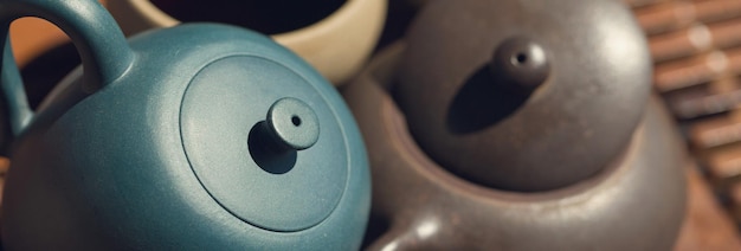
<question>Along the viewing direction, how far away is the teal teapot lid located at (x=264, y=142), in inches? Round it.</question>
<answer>roughly 13 in</answer>
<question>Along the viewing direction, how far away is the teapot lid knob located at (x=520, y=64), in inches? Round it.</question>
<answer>roughly 14 in</answer>
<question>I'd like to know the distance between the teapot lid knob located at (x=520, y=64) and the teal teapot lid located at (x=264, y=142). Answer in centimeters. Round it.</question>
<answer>roughly 8 cm</answer>
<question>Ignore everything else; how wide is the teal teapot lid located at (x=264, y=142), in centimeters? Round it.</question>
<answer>roughly 5 cm</answer>
